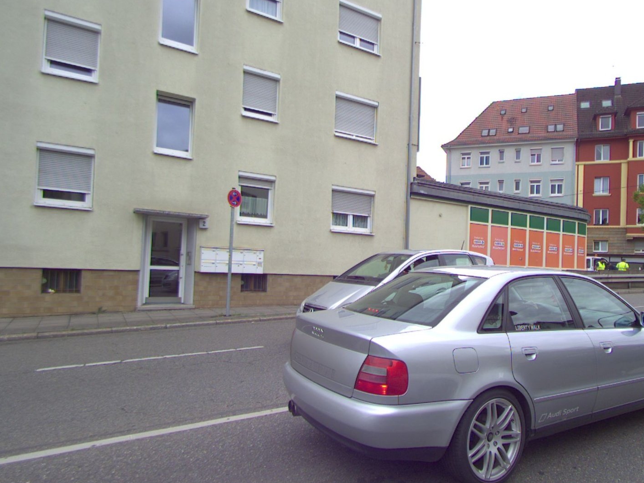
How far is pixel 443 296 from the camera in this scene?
2887 millimetres

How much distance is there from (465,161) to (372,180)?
133ft

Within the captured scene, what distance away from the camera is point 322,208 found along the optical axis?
14.0 meters

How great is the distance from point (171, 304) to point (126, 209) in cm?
253

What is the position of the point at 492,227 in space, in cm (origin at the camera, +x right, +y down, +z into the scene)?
(690, -56, 1754)

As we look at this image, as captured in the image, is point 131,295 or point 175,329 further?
point 131,295

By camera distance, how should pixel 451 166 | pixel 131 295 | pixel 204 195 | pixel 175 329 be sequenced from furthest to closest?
1. pixel 451 166
2. pixel 204 195
3. pixel 131 295
4. pixel 175 329

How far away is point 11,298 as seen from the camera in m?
10.6

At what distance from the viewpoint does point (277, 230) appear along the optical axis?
1335 cm

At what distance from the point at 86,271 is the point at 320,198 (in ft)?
21.2

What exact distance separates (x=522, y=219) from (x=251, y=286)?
1188 centimetres

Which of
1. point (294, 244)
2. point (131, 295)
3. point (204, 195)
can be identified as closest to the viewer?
point (131, 295)

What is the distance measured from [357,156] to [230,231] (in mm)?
4780

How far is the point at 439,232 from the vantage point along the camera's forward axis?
16.3 m

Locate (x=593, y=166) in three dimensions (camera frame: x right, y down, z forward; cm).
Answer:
(2882, -766, 4525)

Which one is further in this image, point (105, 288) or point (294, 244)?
point (294, 244)

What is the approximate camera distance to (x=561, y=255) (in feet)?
64.2

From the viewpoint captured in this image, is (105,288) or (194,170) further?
(194,170)

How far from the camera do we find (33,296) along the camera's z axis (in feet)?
35.3

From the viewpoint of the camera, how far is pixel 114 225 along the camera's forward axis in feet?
37.6

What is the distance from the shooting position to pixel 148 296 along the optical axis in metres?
12.1

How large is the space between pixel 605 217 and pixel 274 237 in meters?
44.1

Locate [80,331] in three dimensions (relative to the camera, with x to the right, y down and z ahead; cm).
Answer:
(-457, 167, 910)
